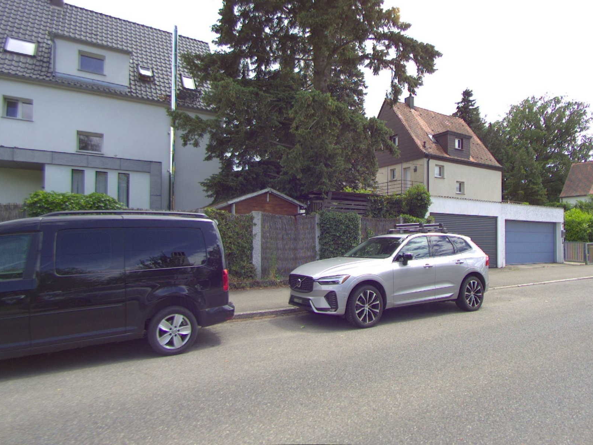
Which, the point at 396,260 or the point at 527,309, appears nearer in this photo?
the point at 396,260

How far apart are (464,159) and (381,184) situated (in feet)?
21.0

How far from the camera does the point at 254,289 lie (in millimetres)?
9385

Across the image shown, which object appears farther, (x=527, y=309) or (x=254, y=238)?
(x=254, y=238)

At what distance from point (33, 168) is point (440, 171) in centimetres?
2354

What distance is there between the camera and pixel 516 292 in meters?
9.57

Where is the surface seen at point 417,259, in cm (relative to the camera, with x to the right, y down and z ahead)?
(238, 68, 703)

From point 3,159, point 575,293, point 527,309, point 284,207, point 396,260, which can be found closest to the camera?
point 396,260

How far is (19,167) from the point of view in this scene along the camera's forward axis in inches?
561

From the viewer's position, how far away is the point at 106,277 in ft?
15.1

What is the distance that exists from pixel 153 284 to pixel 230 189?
9344 millimetres

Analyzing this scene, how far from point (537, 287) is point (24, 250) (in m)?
12.1

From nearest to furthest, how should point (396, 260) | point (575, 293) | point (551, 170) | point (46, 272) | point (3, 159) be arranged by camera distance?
point (46, 272), point (396, 260), point (575, 293), point (3, 159), point (551, 170)

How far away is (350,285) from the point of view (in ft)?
20.1

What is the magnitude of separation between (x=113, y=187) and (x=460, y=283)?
12.3 m

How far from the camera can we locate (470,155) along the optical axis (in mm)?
27857

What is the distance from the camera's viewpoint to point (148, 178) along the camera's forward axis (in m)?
14.5

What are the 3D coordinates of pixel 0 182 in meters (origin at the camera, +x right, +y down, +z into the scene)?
(-10.82, -1.40, 13.94)

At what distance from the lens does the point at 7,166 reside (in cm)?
1408

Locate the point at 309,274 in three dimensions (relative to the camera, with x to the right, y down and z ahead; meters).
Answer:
(0.22, 0.86, 6.31)

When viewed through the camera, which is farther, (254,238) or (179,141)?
(179,141)

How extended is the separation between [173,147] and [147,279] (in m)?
13.2

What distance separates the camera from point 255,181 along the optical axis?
14624 mm
